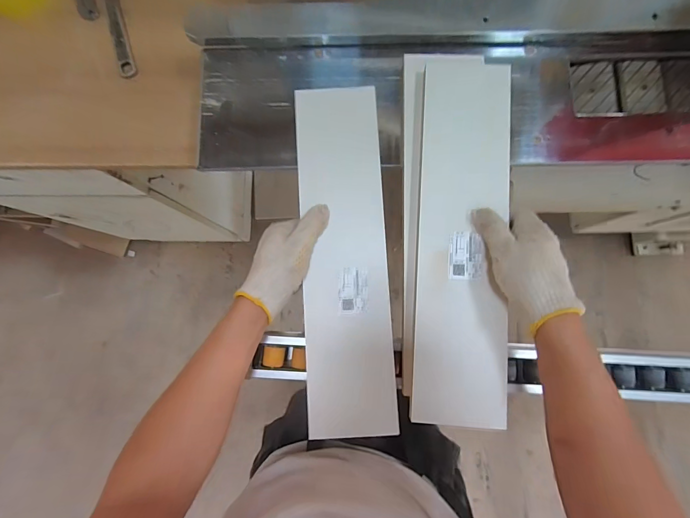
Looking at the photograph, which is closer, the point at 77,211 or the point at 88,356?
the point at 77,211

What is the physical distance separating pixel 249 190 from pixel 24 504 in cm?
165.1

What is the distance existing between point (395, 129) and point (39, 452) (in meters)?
1.998

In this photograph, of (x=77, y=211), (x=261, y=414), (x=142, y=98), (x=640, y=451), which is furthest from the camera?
(x=261, y=414)

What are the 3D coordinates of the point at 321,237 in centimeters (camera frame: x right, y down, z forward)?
(-3.1, -2.7, 46.1)

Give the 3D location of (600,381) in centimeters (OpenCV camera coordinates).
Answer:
(24.6, 11.7, 34.3)

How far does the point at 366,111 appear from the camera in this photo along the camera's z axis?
1.582ft

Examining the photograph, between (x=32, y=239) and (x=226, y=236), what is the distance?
1.149m

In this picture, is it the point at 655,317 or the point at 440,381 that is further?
the point at 655,317

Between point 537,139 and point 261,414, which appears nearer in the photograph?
point 537,139

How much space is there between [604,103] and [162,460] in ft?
2.327

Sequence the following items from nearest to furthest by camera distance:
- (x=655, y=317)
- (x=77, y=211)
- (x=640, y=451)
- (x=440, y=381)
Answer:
(x=640, y=451) → (x=440, y=381) → (x=77, y=211) → (x=655, y=317)

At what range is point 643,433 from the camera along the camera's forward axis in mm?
1401

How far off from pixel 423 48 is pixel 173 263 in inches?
53.08

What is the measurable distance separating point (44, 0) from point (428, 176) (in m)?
0.746

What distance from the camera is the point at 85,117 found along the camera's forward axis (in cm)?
56.4

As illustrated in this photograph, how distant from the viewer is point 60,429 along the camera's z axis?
1.531 metres

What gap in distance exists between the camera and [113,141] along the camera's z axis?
1.829ft

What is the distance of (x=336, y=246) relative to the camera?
46.0 cm

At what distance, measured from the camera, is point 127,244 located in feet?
4.963

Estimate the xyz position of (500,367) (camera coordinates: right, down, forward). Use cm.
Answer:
(18.1, 12.7, 41.6)

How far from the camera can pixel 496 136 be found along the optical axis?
1.474 ft

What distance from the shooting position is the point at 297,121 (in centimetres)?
47.6
